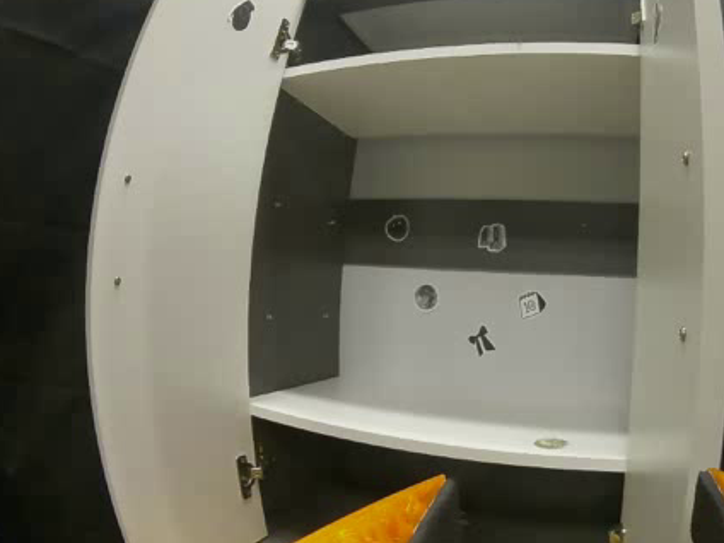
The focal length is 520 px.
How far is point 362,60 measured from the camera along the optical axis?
1.805 ft

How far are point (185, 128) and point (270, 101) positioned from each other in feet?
0.545

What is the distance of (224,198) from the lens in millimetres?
580

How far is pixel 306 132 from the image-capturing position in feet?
2.365

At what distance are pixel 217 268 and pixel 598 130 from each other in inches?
21.16

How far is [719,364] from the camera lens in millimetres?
168

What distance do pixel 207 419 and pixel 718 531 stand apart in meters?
0.545

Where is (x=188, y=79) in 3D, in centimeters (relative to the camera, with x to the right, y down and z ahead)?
(-20.8, -22.2, 47.8)

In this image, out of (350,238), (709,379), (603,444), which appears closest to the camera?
(709,379)

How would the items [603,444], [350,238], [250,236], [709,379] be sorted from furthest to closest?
[350,238], [250,236], [603,444], [709,379]

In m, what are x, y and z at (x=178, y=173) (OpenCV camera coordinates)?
(-0.205, -0.114, 0.500)

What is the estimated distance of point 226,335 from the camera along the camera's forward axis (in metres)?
0.596

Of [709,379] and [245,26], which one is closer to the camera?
[709,379]

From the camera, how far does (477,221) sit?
77.2 centimetres

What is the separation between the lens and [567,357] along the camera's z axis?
691 mm

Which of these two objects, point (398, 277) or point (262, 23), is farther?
point (398, 277)

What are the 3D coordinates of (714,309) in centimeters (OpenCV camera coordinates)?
(13.9, 1.7, 17.1)

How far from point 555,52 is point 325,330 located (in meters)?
0.570

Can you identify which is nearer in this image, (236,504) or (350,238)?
(236,504)

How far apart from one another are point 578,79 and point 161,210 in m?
0.461

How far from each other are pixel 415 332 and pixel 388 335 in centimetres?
4.9

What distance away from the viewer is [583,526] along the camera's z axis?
23.48 inches

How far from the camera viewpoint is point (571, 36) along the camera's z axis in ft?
2.109
